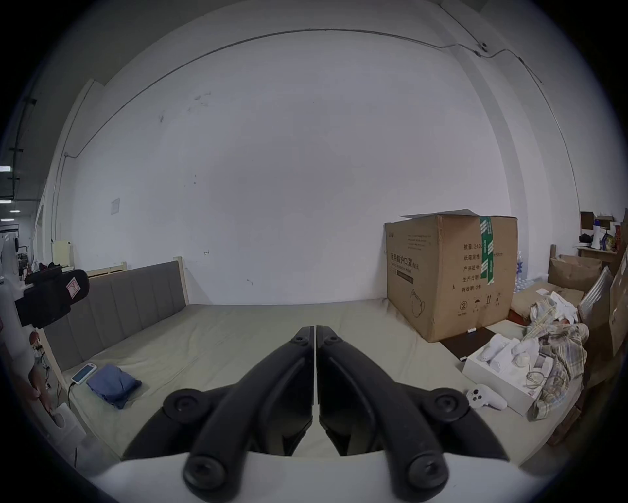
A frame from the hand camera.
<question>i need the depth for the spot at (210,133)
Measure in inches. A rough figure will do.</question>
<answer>45</answer>
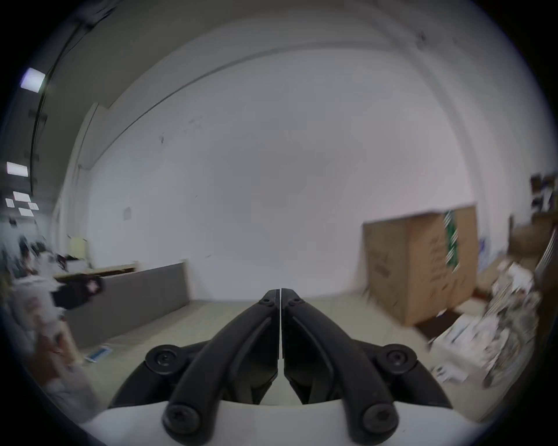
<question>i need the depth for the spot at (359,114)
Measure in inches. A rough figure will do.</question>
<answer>45</answer>
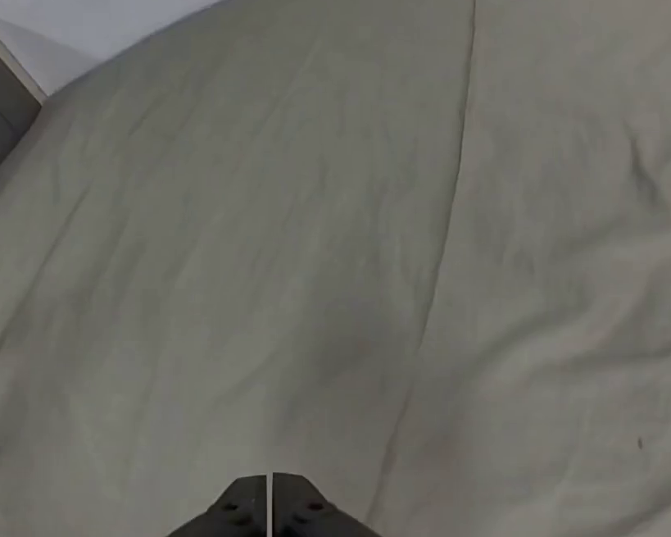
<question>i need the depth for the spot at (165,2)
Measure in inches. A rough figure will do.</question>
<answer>38</answer>
